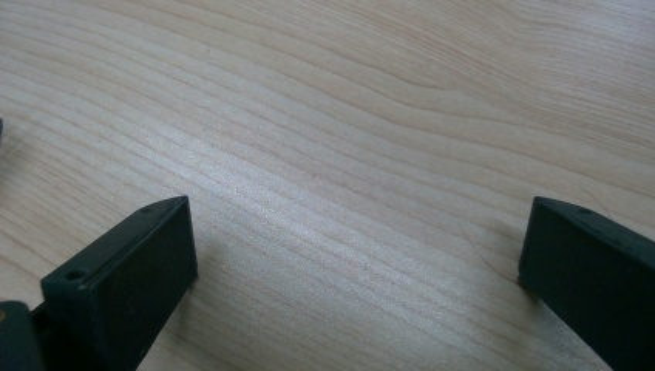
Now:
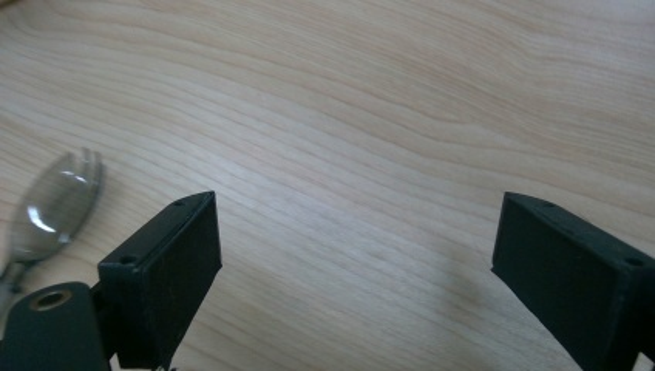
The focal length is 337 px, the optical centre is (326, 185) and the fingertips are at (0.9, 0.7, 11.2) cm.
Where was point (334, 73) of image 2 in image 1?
[297, 30]
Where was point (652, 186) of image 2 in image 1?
[653, 164]
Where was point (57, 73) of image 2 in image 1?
out of view
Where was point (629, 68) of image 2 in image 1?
[629, 37]
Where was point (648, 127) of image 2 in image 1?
[648, 100]
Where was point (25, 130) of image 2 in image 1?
out of view
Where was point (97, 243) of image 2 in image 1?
out of view
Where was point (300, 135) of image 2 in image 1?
[252, 96]
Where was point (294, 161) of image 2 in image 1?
[242, 125]
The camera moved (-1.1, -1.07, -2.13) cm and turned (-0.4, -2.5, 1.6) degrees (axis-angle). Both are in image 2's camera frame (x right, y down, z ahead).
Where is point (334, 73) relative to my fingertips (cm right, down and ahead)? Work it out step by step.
Same point in image 1: (297, 30)
Lens distortion: small
With the camera's turn undone = (297, 30) rotated by (0.4, 2.5, -1.6) degrees = (307, 28)
Disparity in y = 28 - 73 = -45 px
Pixels from centre = 28 - 185 = -157 px
Depth = (focal length * move down - pixels from centre * move ahead) / disparity = (337 * (-1.07) - (-157) * (-2.13)) / (-45) = (-360.59 - 334.41) / (-45) = -695 / (-45) = 15.4 cm
Right of the camera = (x - centre x) * depth / focal length = (334 - 326) * 15.4 / 337 = 0.4 cm
Down from the camera = (y - centre y) * depth / focal length = (73 - 185) * 15.4 / 337 = -5.1 cm
Offset = (right, down, depth) - fingertips = (0.4, -5.1, 15.4) - (0.9, 0.7, 11.2) = (-0.5, -5.8, 4.2) cm
Is that point where the fingertips would close? no
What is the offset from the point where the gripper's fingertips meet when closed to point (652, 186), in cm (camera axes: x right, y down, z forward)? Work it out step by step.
Same point in image 1: (653, 164)
Lens distortion: small
With the camera's turn undone = (653, 164) rotated by (0.4, 2.5, -1.6) degrees = (682, 151)
Disparity in y = 151 - 186 = -35 px
Pixels from centre = 151 - 185 = -34 px
Depth = (focal length * move down - pixels from centre * move ahead) / disparity = (337 * (-1.07) - (-34) * (-2.13)) / (-35) = (-360.59 - 72.42) / (-35) = -433.01 / (-35) = 12.4 cm
Right of the camera = (x - centre x) * depth / focal length = (652 - 326) * 12.4 / 337 = 12.0 cm
Down from the camera = (y - centre y) * depth / focal length = (186 - 185) * 12.4 / 337 = 0.0 cm
Offset = (right, down, depth) - fingertips = (12.0, 0.0, 12.4) - (0.9, 0.7, 11.2) = (11.1, -0.7, 1.2) cm
Is that point where the fingertips would close? no
